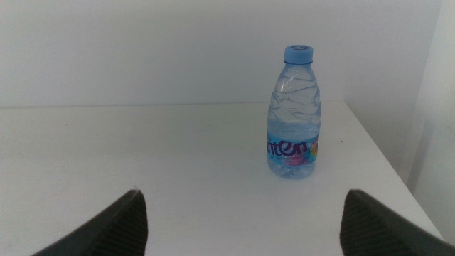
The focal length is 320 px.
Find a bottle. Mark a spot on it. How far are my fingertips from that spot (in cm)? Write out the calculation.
Where the fingertips would meet: at (245, 212), depth ≈ 11.9 cm
Bottle: at (294, 109), depth ≈ 36.8 cm
Forward = object depth - fingertip depth = 36.8 - 11.9 = 24.9 cm
Right of the fingertips ≈ 7.0 cm
Down from the fingertips ≈ -5.2 cm
Total distance = sqrt(forward^2 + right^2 + down^2) = sqrt(24.9^2 + 7.0^2 + (-5.2)^2) = 26.4 cm
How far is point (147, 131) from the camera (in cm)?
54.2
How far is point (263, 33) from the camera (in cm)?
57.6
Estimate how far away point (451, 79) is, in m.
0.519
